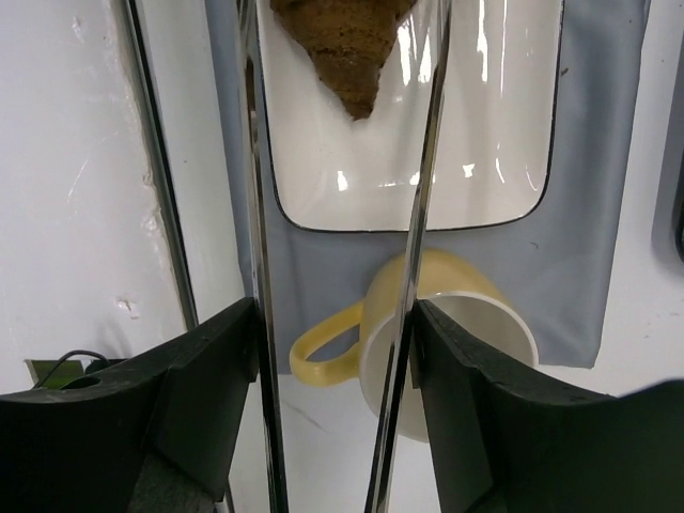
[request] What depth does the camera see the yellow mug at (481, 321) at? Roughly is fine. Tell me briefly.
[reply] The camera sees the yellow mug at (481, 321) at a depth of 9 inches.
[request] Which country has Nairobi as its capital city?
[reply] Nairobi is the capital of Kenya.
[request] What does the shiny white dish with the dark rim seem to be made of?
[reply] Glazed ceramic
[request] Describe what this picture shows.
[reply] A gripper's two fingers reach over a light surface with a grey mat, where a brown pastry-like item sits on a white dish near a yellow mug lying on its side.
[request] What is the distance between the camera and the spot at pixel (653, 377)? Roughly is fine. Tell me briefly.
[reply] Measured from the camera, the spot at pixel (653, 377) is 12 inches away.
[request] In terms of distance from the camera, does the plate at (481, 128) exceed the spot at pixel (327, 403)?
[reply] No
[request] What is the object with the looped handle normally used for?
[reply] Holding drinks
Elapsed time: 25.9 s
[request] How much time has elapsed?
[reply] 25.9 s
